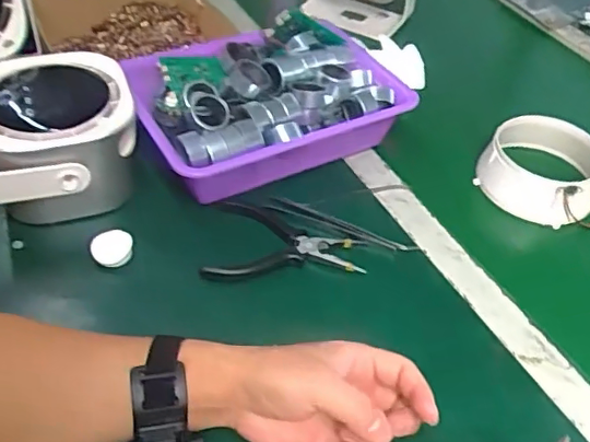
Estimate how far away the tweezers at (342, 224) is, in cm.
60.1
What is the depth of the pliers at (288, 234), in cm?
58.4
